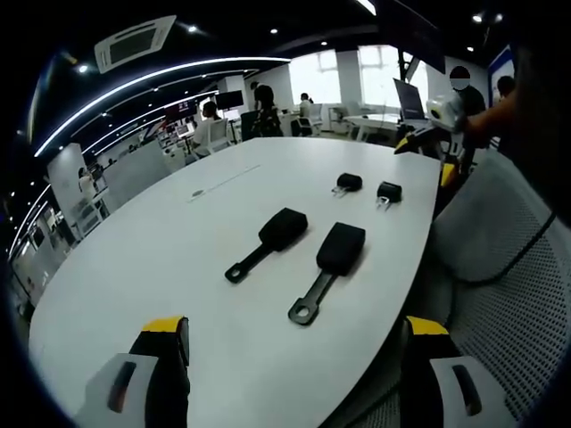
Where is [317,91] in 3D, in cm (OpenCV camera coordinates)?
(58.0, -349.1, 393.7)

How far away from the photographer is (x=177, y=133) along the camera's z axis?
3221 mm

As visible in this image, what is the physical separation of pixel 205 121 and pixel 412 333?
2.900 meters

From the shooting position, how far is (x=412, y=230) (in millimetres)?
282

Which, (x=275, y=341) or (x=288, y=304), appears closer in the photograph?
(x=275, y=341)

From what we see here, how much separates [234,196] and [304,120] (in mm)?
3963

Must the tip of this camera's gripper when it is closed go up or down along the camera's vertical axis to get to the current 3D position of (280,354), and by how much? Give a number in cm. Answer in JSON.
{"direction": "down", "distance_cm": 7.6}

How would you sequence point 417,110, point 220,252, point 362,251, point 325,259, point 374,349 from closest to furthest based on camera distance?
point 374,349 → point 325,259 → point 362,251 → point 220,252 → point 417,110

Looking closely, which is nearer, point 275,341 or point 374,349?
point 374,349

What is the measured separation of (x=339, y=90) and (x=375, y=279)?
485.9 cm

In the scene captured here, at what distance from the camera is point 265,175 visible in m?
0.559

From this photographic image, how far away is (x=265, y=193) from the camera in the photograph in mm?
454

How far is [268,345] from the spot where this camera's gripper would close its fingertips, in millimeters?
99

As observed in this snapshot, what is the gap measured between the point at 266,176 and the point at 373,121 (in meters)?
1.856

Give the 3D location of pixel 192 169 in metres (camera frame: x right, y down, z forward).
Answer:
(-0.513, -0.286, 0.819)

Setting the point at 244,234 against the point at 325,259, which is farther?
the point at 244,234

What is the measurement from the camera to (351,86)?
3.371m

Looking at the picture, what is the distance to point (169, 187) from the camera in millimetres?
675

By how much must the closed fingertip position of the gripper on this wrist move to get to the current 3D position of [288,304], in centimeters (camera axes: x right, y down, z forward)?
(-1.1, 3.6, 10.0)

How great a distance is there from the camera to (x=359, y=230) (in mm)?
256

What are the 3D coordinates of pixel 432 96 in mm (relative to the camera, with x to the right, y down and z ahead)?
(2691, -2548, 2279)

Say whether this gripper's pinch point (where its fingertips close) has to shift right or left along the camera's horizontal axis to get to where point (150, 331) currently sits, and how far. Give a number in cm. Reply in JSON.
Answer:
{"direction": "left", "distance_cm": 7.5}

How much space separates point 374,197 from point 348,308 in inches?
10.42

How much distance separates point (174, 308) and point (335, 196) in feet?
1.217

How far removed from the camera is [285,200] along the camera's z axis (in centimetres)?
41.5

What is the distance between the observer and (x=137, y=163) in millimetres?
914

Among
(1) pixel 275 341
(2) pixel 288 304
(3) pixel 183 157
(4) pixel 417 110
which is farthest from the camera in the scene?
(3) pixel 183 157
